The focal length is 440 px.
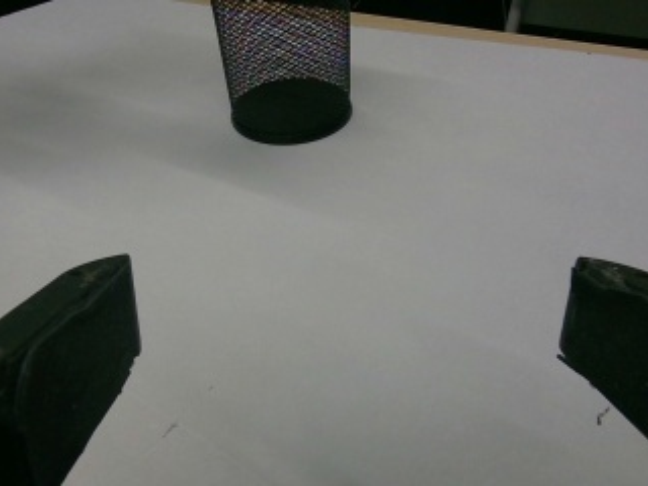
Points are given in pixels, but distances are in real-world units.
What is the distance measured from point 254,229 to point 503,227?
0.401ft

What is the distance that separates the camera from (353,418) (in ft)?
0.499

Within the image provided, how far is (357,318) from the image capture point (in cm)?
18.1

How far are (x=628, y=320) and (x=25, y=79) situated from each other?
457 mm

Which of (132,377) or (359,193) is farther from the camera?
(359,193)

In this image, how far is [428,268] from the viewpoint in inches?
7.83

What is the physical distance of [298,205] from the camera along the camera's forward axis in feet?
0.769

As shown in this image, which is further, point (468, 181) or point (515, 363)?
point (468, 181)

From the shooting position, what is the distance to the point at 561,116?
0.287 meters

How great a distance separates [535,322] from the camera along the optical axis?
17.7 cm

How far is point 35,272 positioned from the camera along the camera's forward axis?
0.207 metres

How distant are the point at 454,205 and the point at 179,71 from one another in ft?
0.871

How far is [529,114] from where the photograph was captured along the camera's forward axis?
0.290 m

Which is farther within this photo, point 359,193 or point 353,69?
point 353,69

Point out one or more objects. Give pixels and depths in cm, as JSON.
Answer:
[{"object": "cup", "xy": [284, 67], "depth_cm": 24.5}]

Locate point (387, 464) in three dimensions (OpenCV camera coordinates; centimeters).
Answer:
(2.0, 7.1, 14.1)

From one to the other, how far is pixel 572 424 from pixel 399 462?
59 millimetres

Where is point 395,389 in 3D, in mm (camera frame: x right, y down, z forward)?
(26, 53, 159)
